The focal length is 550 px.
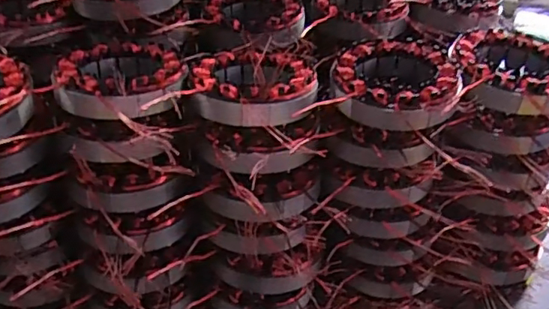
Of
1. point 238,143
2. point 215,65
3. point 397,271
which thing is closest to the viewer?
point 238,143

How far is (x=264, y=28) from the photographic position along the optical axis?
44.8cm

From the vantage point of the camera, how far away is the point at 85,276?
404 mm

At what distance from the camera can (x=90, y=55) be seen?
1.264 ft

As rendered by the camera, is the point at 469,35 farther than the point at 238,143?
Yes

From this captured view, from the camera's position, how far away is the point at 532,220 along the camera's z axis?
17.37 inches

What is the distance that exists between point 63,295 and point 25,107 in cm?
14.7

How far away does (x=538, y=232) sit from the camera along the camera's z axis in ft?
1.44

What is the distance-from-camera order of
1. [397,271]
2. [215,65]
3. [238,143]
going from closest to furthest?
[238,143]
[215,65]
[397,271]

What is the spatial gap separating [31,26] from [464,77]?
32.6 centimetres

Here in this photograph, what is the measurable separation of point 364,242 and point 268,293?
3.43 inches

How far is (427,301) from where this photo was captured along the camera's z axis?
1.469 feet

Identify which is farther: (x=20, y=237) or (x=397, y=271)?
(x=397, y=271)

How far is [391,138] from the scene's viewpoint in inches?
14.61

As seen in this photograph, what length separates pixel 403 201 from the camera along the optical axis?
382mm

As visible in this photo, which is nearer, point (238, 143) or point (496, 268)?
point (238, 143)

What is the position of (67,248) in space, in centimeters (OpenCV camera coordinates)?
(-15.1, 6.9, 40.1)

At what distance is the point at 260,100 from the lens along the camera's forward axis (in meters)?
0.34

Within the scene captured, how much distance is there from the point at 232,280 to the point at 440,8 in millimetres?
296

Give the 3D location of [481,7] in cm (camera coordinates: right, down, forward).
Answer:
(18.5, -13.1, 48.9)

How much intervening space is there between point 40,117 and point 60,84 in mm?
42

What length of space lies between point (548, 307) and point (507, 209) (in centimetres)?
9.2

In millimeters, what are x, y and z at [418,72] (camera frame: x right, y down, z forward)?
(104, -59, 395)
